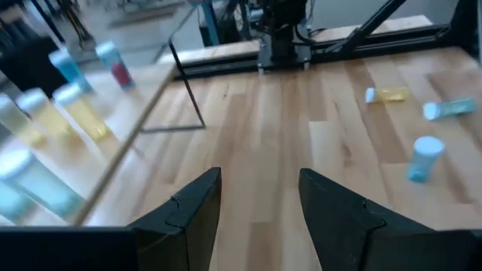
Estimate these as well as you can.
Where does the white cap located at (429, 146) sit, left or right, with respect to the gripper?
right

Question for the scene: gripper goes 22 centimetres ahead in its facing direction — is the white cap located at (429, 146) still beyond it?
no

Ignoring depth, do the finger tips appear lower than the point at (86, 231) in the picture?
no

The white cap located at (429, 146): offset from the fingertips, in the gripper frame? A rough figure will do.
right by 20 centimetres; down by 5 centimetres; forward by 16 centimetres

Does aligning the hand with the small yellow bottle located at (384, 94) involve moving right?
yes

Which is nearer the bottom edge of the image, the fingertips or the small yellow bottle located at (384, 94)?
the fingertips

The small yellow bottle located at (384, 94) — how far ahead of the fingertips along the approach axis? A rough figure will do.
approximately 33 centimetres

